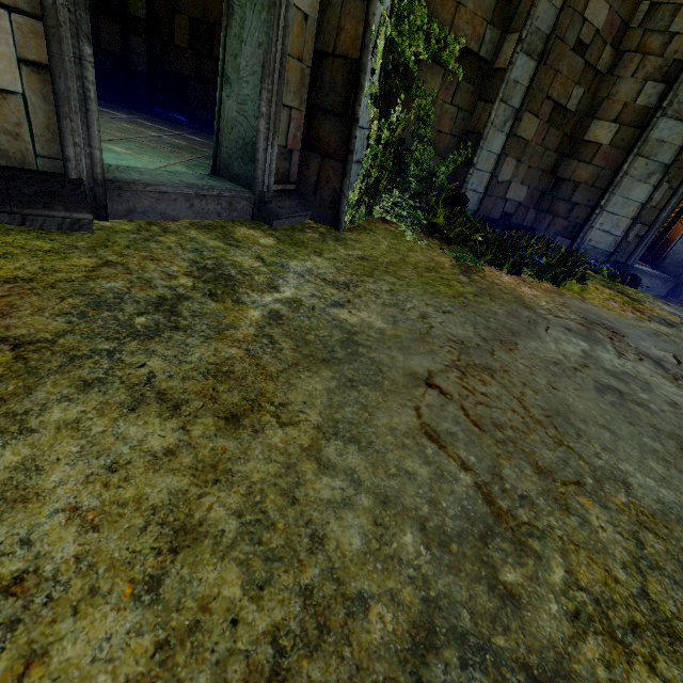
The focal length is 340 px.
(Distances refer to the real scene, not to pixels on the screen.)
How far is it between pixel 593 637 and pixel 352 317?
6.92 feet

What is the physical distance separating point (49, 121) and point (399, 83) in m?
5.00

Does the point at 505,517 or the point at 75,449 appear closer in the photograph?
the point at 75,449

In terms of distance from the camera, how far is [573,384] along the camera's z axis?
105 inches

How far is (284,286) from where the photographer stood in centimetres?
292

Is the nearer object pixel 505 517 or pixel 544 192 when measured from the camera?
pixel 505 517

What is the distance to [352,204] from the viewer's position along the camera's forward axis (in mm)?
4656

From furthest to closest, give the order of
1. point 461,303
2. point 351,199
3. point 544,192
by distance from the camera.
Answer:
point 544,192
point 351,199
point 461,303

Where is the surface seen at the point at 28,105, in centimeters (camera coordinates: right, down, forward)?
(-226, -171, 247)

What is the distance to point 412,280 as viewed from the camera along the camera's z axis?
3770 millimetres

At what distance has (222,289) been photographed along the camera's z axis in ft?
8.51

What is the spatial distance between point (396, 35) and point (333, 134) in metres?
2.31

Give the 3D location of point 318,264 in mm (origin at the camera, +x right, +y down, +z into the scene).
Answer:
(-243, -820, 3619)

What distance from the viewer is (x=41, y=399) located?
131 cm

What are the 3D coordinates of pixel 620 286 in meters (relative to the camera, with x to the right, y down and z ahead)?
(5.71, -1.12, 6.98)

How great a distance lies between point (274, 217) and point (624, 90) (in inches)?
363

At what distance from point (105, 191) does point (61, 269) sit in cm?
116

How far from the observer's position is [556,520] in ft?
4.95

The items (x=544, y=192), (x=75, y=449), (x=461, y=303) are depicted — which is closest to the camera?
(x=75, y=449)

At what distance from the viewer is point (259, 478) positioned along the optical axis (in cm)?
128

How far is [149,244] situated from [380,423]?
252 centimetres

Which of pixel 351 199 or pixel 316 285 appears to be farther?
pixel 351 199

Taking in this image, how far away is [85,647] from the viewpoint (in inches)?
31.6
